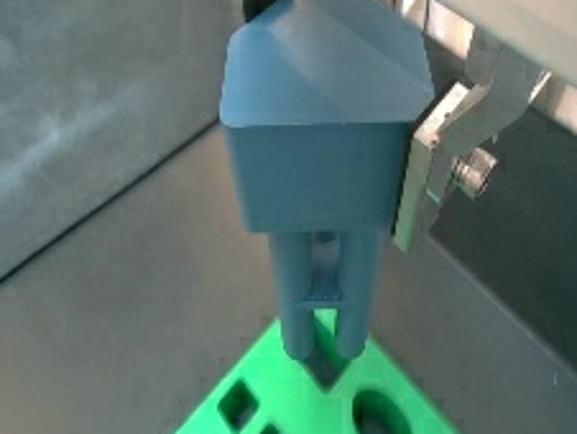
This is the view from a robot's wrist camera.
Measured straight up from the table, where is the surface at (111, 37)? 11.0 centimetres
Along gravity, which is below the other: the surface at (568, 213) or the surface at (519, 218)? the surface at (519, 218)
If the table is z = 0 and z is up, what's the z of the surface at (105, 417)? 0.0 centimetres
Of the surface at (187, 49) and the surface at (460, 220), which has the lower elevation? the surface at (460, 220)
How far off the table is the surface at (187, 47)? 6.7 centimetres
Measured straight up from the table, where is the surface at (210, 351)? 0.0 centimetres
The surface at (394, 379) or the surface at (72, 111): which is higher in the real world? the surface at (72, 111)
